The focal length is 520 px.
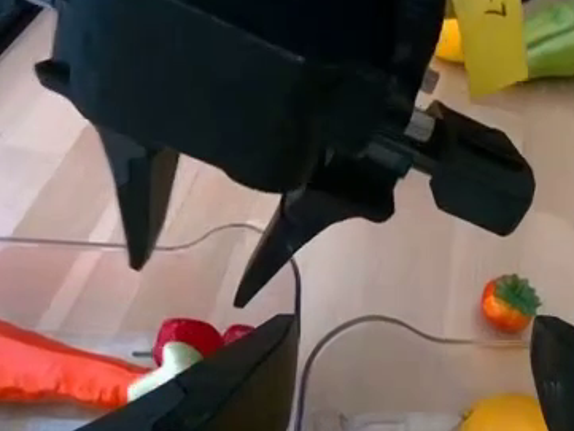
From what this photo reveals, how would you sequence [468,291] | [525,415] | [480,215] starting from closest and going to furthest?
[480,215], [525,415], [468,291]

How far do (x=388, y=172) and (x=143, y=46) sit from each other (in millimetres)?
85

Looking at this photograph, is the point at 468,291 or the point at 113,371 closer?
the point at 113,371

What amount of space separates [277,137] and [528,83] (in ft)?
1.304

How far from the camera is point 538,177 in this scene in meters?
0.362

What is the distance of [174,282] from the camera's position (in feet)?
1.084

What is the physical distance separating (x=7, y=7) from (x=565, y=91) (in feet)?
1.352

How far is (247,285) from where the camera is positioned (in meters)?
0.206

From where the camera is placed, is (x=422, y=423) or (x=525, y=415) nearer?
(x=525, y=415)

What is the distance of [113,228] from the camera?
356 millimetres

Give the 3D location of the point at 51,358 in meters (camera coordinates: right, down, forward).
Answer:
(-0.116, 0.072, 0.276)

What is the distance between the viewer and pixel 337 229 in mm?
345

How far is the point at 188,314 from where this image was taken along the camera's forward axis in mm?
317

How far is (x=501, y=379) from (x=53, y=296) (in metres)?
0.270

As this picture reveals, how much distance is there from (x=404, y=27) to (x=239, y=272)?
25.9cm

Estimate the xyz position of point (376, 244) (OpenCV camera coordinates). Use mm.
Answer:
(60, 19, 337)

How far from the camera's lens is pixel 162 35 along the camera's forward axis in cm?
9.1

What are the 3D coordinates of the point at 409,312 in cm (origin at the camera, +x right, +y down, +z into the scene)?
(7.5, 6.0, 30.7)

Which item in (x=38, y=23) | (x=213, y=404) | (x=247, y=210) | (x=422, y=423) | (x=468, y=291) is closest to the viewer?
(x=213, y=404)

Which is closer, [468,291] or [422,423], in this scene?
[422,423]

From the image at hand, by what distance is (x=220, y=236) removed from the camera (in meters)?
0.349

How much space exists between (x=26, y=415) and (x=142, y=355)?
6.2 cm

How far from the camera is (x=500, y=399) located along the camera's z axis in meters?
0.235
